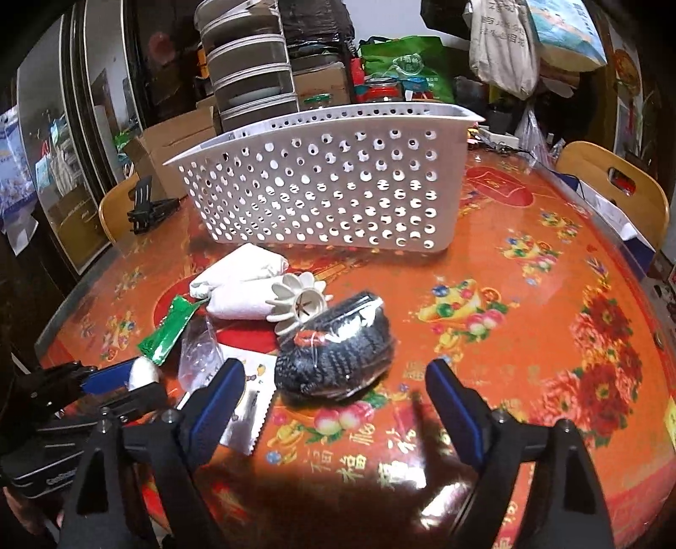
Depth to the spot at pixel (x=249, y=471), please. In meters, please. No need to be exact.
0.12 meters
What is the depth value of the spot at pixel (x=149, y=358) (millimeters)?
149 millimeters
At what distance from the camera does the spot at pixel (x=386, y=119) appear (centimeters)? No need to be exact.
13 centimeters
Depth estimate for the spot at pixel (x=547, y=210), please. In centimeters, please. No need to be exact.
26 centimeters
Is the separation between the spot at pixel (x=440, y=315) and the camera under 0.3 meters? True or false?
true
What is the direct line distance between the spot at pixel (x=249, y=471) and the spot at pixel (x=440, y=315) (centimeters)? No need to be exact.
16 centimeters
